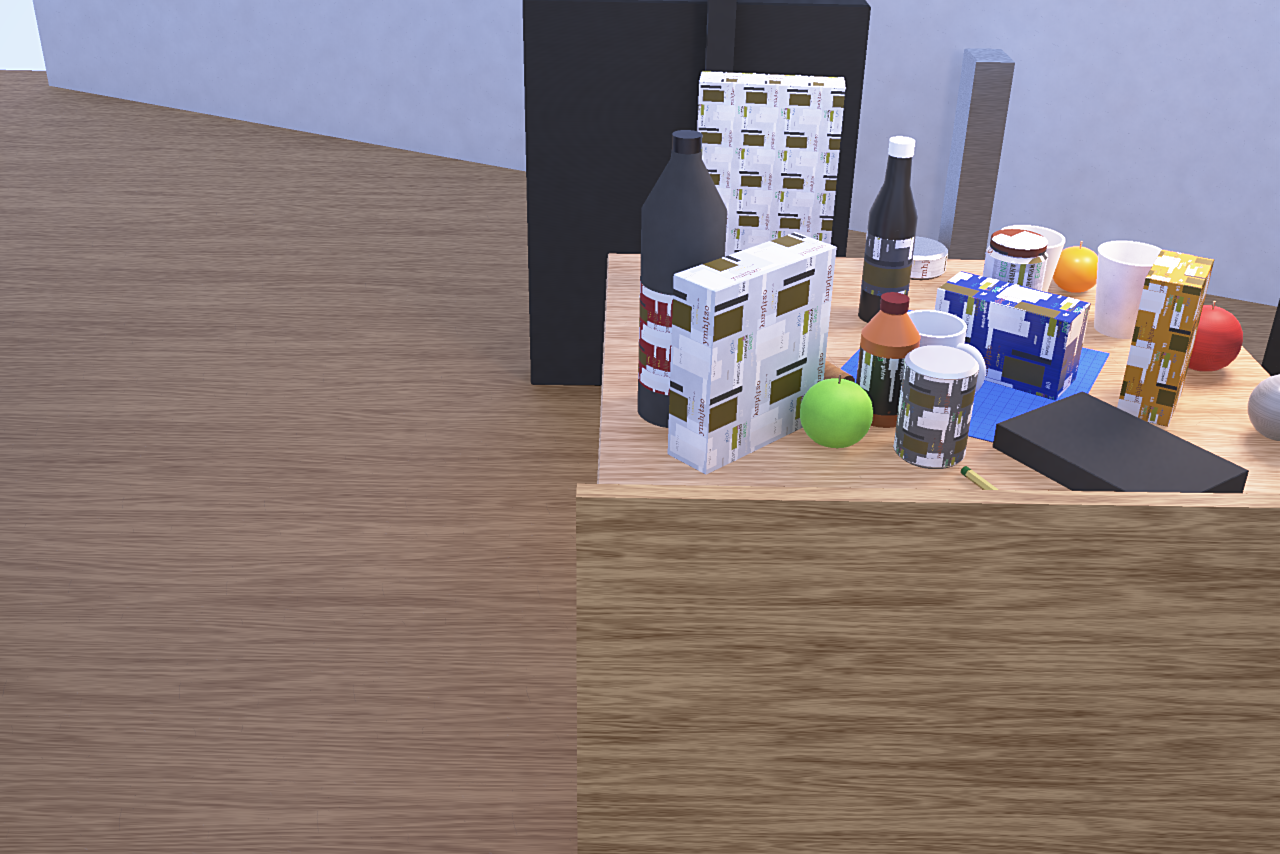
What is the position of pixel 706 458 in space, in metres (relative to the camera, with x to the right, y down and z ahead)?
(0.067, 0.032, 1.332)

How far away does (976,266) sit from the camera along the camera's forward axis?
1861mm

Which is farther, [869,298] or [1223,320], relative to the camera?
[869,298]

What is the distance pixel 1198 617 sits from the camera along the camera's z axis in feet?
3.50

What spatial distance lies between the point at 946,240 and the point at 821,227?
7.525 ft

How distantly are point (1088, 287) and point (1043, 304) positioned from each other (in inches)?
12.12

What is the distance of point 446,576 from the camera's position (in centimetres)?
253.2

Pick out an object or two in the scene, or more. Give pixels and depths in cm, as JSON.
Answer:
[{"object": "can", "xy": [935, 406], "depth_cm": 132.3}, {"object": "box", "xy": [772, 152], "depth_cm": 165.9}]

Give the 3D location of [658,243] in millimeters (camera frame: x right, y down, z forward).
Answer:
(19, -185, 1333)

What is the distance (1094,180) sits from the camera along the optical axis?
3.85 m

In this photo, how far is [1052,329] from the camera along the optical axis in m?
1.47

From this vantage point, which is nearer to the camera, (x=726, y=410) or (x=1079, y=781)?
(x=1079, y=781)

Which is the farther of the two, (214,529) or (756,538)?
(214,529)

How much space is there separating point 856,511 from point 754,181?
30.02 inches

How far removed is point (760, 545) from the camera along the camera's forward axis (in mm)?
1031

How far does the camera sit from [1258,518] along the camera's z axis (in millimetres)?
1021

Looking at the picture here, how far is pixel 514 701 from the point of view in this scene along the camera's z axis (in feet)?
7.28

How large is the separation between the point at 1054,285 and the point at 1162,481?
0.57 meters
